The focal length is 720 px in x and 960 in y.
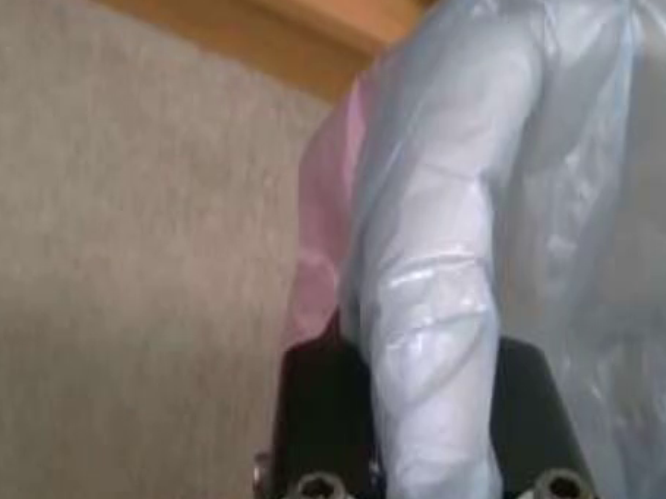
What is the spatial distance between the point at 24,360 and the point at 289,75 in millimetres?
234

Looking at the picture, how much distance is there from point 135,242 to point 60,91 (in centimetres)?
8.6

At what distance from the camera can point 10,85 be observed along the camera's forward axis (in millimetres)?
418

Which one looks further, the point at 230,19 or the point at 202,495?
the point at 230,19

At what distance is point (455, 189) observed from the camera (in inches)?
3.80

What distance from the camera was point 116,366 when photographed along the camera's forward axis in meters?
0.368

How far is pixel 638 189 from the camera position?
0.129m

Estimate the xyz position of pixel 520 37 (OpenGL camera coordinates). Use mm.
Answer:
(28, 23, -107)

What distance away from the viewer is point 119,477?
344 mm

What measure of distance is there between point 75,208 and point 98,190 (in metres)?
0.017

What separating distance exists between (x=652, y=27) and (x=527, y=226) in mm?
31

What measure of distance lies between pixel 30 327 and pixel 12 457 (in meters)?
0.054

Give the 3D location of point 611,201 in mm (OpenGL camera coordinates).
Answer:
(50, 6, -129)

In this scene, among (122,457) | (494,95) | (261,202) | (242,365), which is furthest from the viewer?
(261,202)

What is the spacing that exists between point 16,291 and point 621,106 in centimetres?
32.6

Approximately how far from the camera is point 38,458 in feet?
1.084

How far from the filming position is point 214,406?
0.383m

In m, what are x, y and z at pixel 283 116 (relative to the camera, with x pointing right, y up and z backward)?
(-0.034, 0.068, -0.494)

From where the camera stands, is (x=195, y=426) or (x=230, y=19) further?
(x=230, y=19)

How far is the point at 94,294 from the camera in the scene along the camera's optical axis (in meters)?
0.382

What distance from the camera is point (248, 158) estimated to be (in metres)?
0.467

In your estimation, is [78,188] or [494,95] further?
[78,188]

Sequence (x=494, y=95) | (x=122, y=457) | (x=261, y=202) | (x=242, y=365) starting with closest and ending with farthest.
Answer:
(x=494, y=95), (x=122, y=457), (x=242, y=365), (x=261, y=202)
